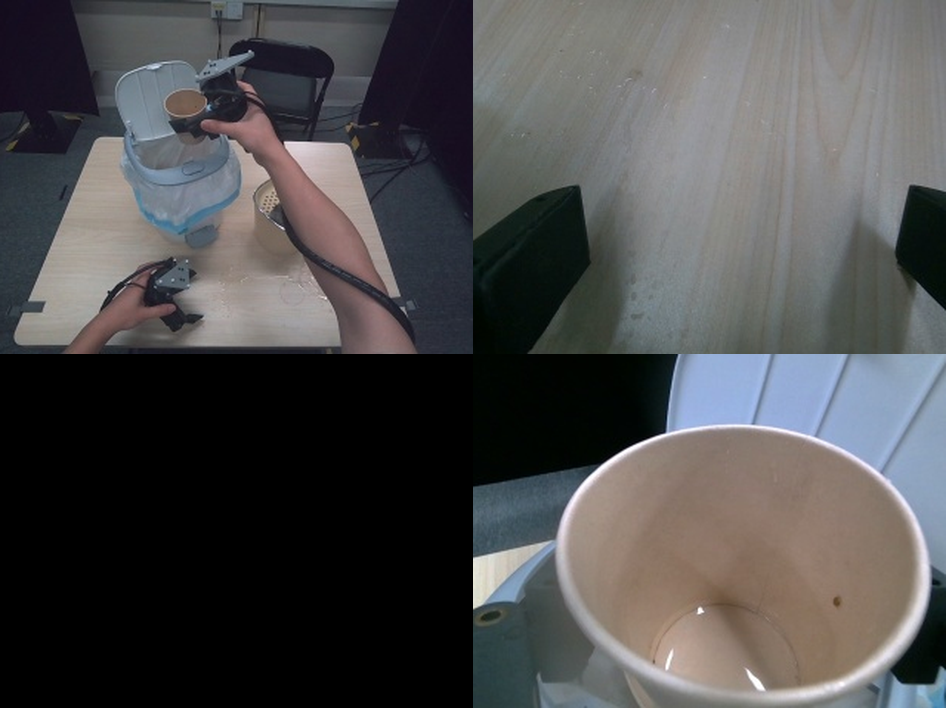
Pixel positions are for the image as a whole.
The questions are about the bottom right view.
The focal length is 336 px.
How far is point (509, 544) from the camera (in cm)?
133.6
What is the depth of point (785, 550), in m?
0.117
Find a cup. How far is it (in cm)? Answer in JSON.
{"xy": [737, 570], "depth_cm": 13.9}
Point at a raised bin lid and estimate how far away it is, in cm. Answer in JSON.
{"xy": [844, 408], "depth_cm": 14.6}
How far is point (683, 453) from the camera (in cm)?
9.4
